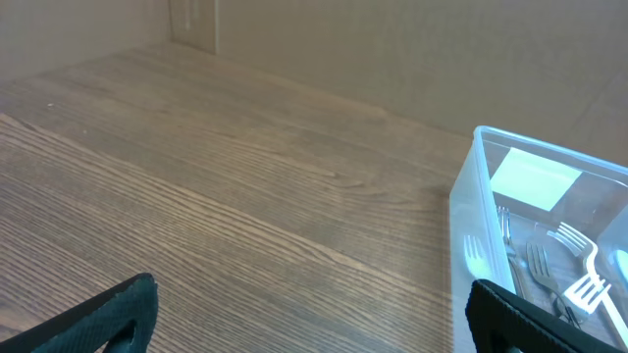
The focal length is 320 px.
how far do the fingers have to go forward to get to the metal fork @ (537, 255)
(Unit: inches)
8.4
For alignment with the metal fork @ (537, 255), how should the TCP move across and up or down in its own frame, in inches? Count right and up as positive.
+9.9, -6.5
